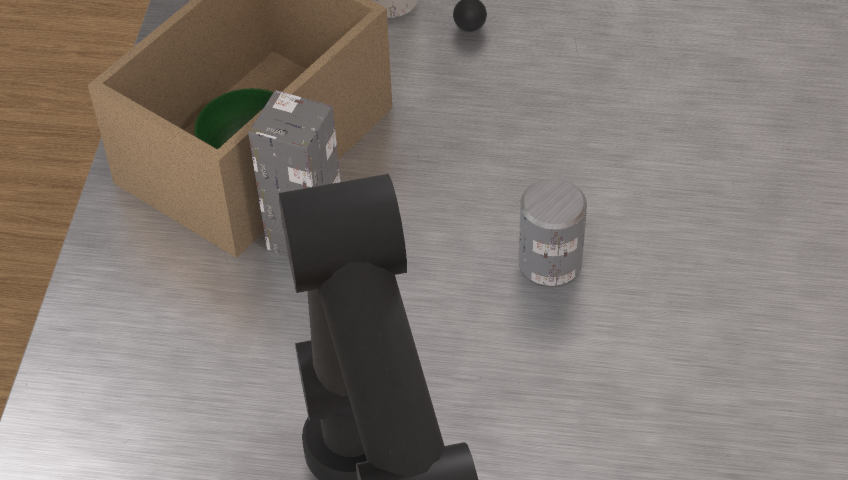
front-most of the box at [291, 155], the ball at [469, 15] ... The box.
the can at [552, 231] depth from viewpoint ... 1.77 meters.
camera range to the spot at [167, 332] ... 1.82 meters.
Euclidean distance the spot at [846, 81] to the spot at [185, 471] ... 0.97 meters.
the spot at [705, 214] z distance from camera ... 1.91 meters.
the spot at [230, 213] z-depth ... 1.83 meters.
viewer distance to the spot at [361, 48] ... 1.90 meters.
